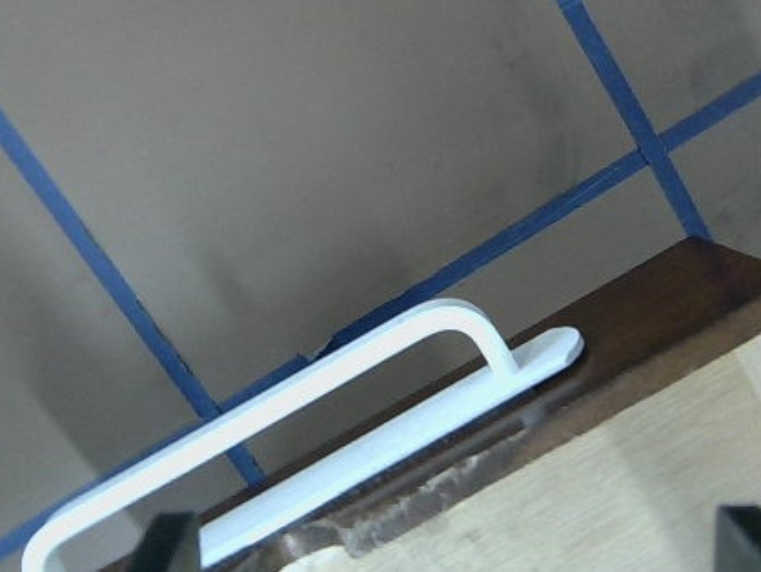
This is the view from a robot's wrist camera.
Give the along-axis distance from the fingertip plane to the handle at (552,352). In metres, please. 0.094 m
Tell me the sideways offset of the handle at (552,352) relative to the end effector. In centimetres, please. right 3.7 cm
